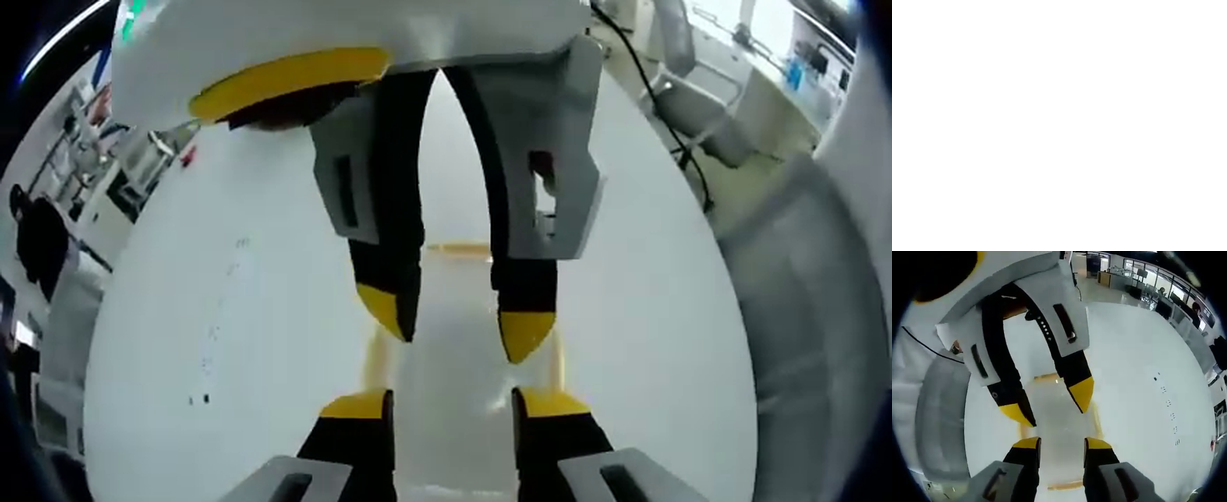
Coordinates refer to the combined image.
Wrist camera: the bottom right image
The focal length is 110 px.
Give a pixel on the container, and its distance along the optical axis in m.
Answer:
[1059,468], 0.169 m

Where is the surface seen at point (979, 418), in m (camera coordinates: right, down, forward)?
(-0.220, 0.092, 0.229)

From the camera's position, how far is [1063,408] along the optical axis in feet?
0.74

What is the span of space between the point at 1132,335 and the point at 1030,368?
366 mm

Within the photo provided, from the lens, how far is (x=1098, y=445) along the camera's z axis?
84mm

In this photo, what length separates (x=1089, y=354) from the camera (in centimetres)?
28.2

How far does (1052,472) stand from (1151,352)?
44.6 centimetres

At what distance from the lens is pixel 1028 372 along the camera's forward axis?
275 mm

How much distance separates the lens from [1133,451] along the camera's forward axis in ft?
0.54

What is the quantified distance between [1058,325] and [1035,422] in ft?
0.33

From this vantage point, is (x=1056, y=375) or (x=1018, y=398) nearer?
(x=1018, y=398)

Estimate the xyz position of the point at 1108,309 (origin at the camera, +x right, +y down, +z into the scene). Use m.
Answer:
(0.231, -0.366, 0.406)

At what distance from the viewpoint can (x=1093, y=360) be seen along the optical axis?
0.889 feet

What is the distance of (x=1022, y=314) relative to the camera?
44.2 centimetres

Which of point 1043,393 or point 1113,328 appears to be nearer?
point 1043,393

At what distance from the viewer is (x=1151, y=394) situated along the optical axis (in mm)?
211

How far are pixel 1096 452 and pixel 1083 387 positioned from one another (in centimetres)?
5.6

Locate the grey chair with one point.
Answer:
[936,408]

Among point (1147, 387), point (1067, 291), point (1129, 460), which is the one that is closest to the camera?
point (1067, 291)
